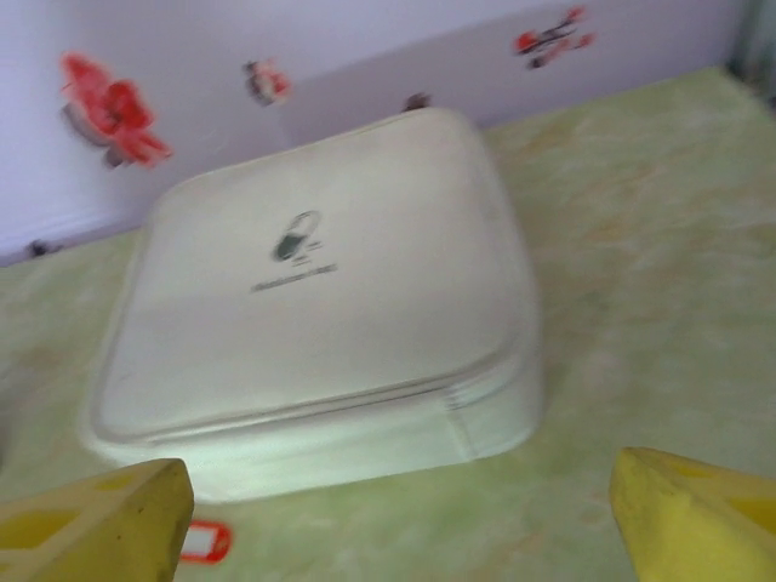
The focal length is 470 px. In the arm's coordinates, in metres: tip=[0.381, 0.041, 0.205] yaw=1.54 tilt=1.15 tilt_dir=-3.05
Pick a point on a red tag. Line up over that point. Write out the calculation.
Red tag: pixel (204, 541)
Where the gripper would land: below the image
Error right in the image: about -0.178 m
Error up in the image: about 0.039 m
Image right, in the arm's axes = (cos(yaw), sin(yaw)) = (cos(1.54), sin(1.54)) = (0.031, 1.000)
Image up, in the arm's axes = (-sin(yaw), cos(yaw)) = (-1.000, 0.031)
Move = error right * image right + error up * image up = -0.178 * (0.031, 1.000) + 0.039 * (-1.000, 0.031) = (-0.045, -0.177) m
Target = tip + move = (0.381, 0.041) + (-0.045, -0.177) = (0.336, -0.136) m
Length of the move = sqrt((-0.045)^2 + (-0.177)^2) = 0.183 m
Lined up before the move (within 0.02 m)? 0.183 >= 0.02, so no
